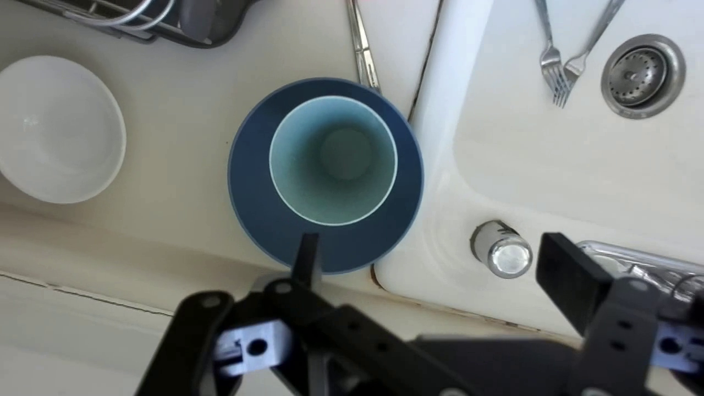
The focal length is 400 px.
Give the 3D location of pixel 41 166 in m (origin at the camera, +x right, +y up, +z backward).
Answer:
(-0.311, 0.034, -0.401)

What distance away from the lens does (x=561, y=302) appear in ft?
0.468

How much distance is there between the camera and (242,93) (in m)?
0.398

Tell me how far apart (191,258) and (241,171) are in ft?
0.401

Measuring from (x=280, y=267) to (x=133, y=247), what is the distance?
0.491 feet

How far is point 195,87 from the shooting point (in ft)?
1.304

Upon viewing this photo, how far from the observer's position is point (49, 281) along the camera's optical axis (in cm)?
34.7

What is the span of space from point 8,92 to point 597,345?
49.7cm

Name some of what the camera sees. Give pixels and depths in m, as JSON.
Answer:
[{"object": "blue bowl", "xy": [250, 182], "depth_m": 0.377}, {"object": "gray cup", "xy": [335, 190], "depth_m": 0.386}, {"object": "white bowl", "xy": [61, 130], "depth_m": 0.402}]

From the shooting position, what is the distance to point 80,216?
0.419m

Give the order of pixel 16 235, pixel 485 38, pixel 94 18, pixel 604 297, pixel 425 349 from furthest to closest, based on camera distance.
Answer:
pixel 485 38 → pixel 16 235 → pixel 94 18 → pixel 604 297 → pixel 425 349

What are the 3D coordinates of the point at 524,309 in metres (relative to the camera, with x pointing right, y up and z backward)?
(0.174, -0.112, -0.415)

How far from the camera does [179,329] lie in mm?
96

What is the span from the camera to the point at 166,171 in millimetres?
414

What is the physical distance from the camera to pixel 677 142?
1.868 feet

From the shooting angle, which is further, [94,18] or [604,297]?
[94,18]

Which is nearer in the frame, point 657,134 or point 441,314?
point 441,314

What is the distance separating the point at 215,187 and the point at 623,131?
0.551m
